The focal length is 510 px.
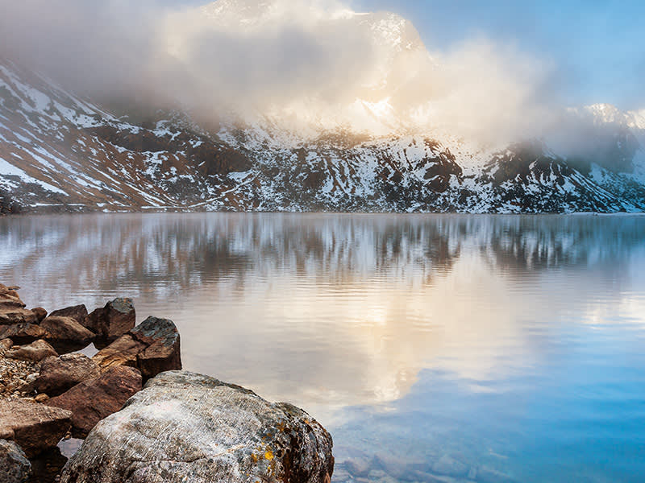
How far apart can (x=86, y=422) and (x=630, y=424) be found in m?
14.3

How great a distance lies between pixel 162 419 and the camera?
7.69m

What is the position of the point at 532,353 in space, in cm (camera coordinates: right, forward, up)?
(856, 2054, -459)

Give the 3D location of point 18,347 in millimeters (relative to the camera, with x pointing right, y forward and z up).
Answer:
(-10974, 18334, -3840)

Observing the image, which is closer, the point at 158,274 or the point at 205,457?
the point at 205,457

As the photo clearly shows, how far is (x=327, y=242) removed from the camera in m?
77.8

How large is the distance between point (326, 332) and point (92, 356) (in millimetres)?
9851

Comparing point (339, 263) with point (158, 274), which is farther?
point (339, 263)

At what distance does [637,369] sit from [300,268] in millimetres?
31093

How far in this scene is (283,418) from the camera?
27.0ft

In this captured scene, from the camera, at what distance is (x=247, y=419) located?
26.2 ft

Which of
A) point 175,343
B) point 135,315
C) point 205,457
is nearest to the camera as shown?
point 205,457

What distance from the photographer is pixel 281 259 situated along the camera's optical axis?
5347 cm

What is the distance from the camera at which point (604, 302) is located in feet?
105

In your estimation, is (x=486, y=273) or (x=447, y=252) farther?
(x=447, y=252)

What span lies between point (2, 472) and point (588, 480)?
1179 centimetres

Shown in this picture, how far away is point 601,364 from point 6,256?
56.1 meters

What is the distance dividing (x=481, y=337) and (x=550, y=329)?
4108 mm

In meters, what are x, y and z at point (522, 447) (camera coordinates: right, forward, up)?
(4.93, 12.46, -5.12)

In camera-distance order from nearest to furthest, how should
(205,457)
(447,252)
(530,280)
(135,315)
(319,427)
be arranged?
(205,457) → (319,427) → (135,315) → (530,280) → (447,252)

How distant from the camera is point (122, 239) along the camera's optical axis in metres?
78.0

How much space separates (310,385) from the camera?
16251 mm

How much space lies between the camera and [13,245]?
65.7 m
